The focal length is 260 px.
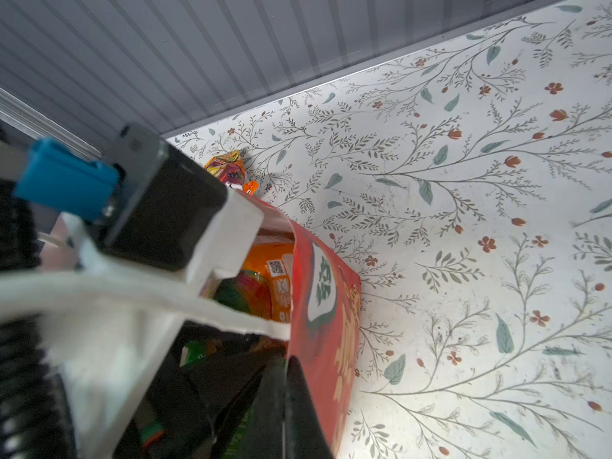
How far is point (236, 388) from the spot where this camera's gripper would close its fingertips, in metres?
0.031

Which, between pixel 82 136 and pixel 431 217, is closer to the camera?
pixel 431 217

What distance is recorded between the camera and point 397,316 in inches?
12.48

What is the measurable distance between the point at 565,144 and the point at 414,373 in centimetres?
30.2

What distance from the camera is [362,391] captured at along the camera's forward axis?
0.303 metres

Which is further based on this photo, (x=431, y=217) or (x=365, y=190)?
(x=365, y=190)

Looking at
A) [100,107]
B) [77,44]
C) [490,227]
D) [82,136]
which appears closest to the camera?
[490,227]

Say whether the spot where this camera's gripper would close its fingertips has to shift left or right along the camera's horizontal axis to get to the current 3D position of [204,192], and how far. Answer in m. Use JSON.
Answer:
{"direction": "left", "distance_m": 0.020}

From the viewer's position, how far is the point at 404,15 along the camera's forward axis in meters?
0.436

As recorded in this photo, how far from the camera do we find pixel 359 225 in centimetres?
37.3

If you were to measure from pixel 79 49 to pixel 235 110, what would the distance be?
31.6cm

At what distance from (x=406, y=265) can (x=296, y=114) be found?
0.329 m

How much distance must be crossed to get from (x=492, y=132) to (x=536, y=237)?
0.138 metres

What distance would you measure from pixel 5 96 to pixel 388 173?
87.6cm

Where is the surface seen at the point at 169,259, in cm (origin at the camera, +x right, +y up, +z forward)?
(-3.9, -0.8, 7.0)

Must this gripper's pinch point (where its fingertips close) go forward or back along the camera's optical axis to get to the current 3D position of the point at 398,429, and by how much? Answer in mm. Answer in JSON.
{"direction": "forward", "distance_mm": 186}

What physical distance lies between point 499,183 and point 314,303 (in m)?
0.323

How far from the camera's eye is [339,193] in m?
0.402

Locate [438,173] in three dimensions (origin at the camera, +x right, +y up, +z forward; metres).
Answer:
(0.176, 0.071, 0.361)

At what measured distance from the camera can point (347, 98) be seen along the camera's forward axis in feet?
1.517

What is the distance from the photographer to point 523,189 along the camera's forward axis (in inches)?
12.62

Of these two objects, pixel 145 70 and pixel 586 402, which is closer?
pixel 586 402

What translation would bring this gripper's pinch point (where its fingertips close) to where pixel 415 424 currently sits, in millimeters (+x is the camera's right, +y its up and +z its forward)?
(120, -139, 183)

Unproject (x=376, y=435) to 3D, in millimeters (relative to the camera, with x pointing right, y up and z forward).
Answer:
(73, -204, 285)

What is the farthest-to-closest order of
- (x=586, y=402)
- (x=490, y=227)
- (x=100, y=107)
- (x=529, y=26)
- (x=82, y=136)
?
(x=82, y=136)
(x=100, y=107)
(x=529, y=26)
(x=490, y=227)
(x=586, y=402)

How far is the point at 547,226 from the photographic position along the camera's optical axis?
301 mm

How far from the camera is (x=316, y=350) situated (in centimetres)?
12.4
